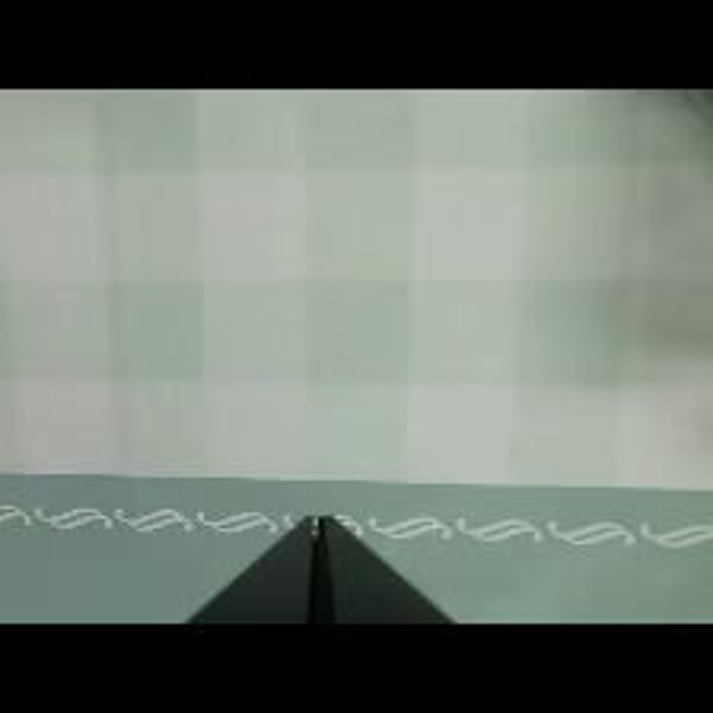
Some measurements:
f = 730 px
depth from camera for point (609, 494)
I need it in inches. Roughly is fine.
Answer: 12 inches
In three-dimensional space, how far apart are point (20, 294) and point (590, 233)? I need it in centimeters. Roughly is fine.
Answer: 23 centimeters
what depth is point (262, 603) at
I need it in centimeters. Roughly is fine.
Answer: 14 centimeters
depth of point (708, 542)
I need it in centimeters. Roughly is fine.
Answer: 30 centimeters
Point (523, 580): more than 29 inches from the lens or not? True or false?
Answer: false
